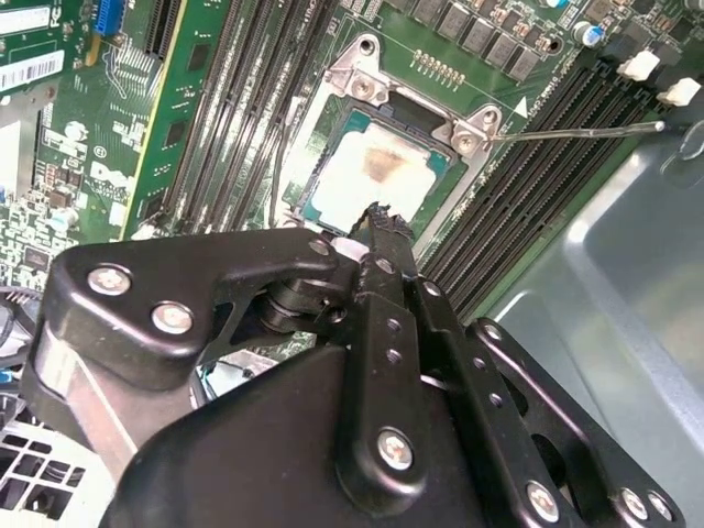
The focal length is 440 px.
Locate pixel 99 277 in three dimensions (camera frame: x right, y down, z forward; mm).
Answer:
(-39, 2, 68)

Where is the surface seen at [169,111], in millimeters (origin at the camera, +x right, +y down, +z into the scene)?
(-62, -52, 150)

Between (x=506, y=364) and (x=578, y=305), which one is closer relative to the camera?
(x=506, y=364)

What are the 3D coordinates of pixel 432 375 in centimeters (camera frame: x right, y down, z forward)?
(1.9, 2.6, 9.9)

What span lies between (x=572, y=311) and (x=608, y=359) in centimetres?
2.8

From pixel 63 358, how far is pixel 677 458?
0.157m

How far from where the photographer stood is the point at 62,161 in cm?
18.7

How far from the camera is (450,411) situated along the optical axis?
3.38 inches

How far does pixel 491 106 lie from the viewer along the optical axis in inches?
6.73

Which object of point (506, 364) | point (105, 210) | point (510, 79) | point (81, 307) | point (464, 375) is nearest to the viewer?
point (81, 307)

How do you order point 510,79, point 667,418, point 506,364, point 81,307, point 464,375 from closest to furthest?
point 81,307 → point 464,375 → point 506,364 → point 667,418 → point 510,79

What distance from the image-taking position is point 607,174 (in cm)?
18.8

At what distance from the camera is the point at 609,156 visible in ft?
0.601

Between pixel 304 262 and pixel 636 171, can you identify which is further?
pixel 636 171

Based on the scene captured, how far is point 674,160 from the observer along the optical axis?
16.8cm

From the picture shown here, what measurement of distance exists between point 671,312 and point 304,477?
5.68 inches

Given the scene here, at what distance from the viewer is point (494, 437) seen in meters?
0.074

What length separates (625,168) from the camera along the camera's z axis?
18.6 centimetres

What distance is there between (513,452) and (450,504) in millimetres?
15

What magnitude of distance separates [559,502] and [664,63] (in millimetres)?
160

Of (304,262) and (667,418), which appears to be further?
(667,418)

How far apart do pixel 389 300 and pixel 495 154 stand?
0.108 meters

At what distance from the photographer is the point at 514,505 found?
0.208 ft
